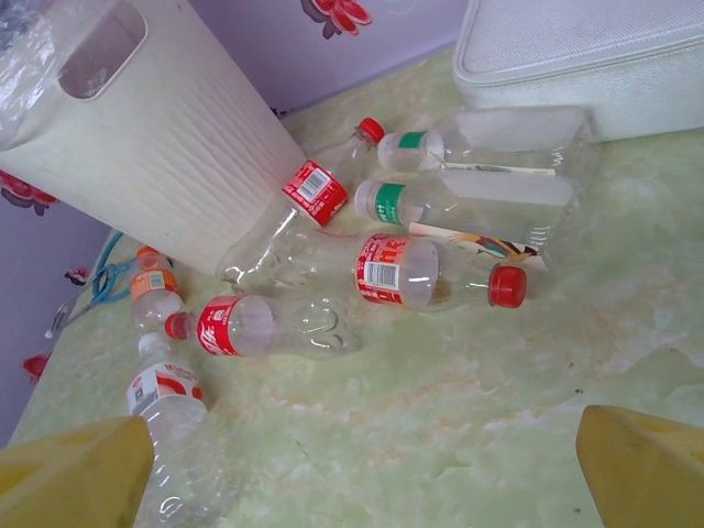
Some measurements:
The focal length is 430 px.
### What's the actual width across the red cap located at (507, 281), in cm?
2.6

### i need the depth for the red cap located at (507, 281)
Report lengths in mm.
301

